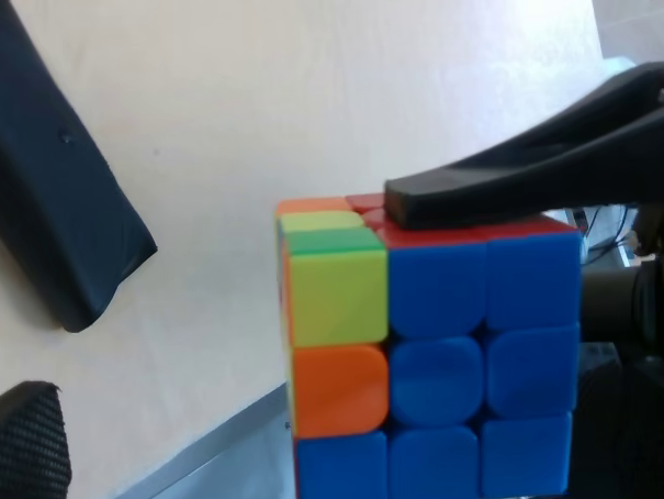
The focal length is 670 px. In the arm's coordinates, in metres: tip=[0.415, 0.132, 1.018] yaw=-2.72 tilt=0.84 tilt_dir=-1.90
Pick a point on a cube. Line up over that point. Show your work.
Cube: pixel (449, 374)
Spot straight below the gripper: (305, 418)
Gap right in the picture ≈ 0.022 m
Gap up in the picture ≈ 0.008 m
Picture right, in the arm's axes = (cos(yaw), sin(yaw)) = (cos(-2.72), sin(-2.72)) = (-0.912, -0.409)
Picture up, in the arm's axes = (-sin(yaw), cos(yaw)) = (0.409, -0.912)
Move = gap right × picture right + gap up × picture up = 0.022 × (-0.912, -0.409) + 0.008 × (0.409, -0.912) = (-0.017, -0.016) m
New position = tip + move = (0.415, 0.132) + (-0.017, -0.016) = (0.398, 0.116) m
Length of the move = √((-0.017)² + (-0.016)²) = 0.023 m
Lined up before moving (within 0.02 m)? 0.023 ≥ 0.02, so no
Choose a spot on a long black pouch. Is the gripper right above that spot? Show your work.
Long black pouch: pixel (54, 187)
Spot straight below the gripper: (305, 418)
Gap right in the picture ≈ 0.015 m, ignoring height (the point only appears left of the landing spot because of the viewpoint)
Gap up in the picture ≈ 0.105 m
Picture right, in the arm's axes = (cos(yaw), sin(yaw)) = (cos(-2.72), sin(-2.72)) = (-0.912, -0.409)
Picture up, in the arm's axes = (-sin(yaw), cos(yaw)) = (0.409, -0.912)
Move = gap right × picture right + gap up × picture up = 0.015 × (-0.912, -0.409) + 0.105 × (0.409, -0.912) = (0.029, -0.102) m
New position = tip + move = (0.415, 0.132) + (0.029, -0.102) = (0.444, 0.030) m
Length of the move = √(0.029² + (-0.102)²) = 0.106 m
Lined up (within 0.02 m)? 0.106 ≥ 0.02, so no
